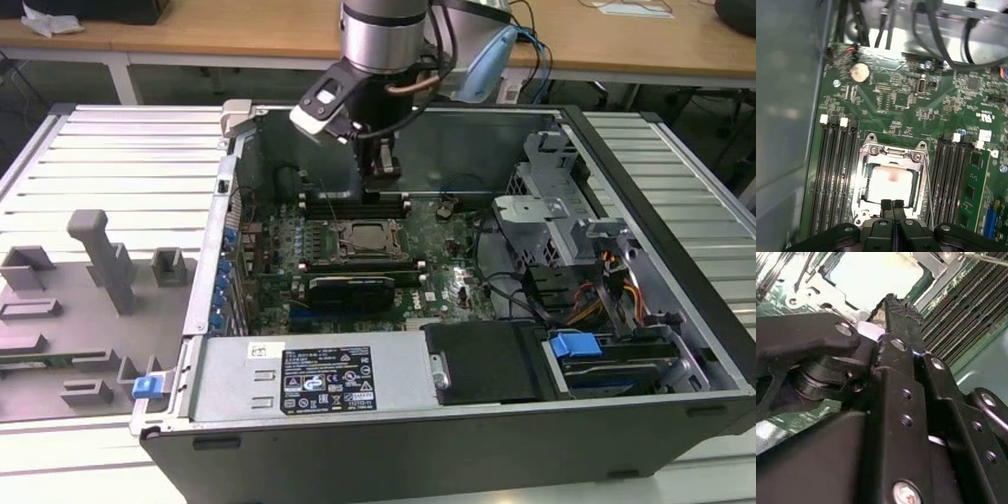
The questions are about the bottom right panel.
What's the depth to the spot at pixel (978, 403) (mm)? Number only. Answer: 118
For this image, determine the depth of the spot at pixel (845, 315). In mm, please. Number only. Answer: 220
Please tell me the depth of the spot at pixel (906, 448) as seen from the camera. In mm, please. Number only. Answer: 76
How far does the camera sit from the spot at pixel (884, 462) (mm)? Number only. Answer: 69
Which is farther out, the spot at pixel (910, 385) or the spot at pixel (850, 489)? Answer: spot at pixel (910, 385)
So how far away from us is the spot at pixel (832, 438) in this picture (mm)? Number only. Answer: 77
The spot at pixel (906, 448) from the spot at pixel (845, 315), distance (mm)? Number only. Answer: 156
